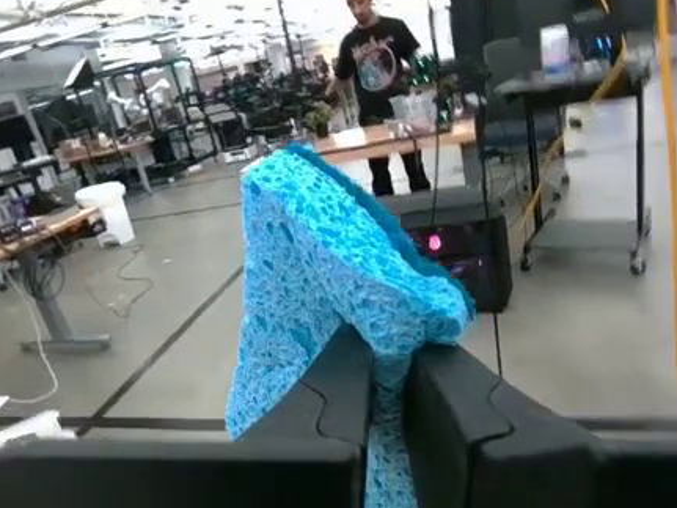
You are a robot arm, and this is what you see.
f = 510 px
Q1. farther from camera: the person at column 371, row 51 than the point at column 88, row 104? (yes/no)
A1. no

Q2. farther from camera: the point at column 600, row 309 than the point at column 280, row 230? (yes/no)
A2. yes

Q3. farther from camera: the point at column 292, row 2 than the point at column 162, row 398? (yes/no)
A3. yes

